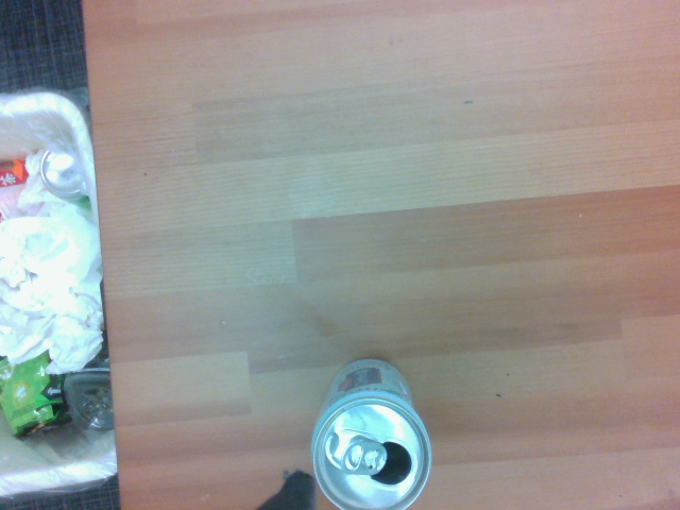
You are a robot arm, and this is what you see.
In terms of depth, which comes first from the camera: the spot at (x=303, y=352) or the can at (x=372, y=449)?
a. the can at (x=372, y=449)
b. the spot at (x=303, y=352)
a

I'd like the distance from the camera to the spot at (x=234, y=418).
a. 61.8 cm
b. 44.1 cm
b

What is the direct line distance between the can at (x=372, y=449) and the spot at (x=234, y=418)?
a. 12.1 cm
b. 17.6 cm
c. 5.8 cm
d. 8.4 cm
b

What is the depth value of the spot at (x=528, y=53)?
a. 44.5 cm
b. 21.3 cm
a

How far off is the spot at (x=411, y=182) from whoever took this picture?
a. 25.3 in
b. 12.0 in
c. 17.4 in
c

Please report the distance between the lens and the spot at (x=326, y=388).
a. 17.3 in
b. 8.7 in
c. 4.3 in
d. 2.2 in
a

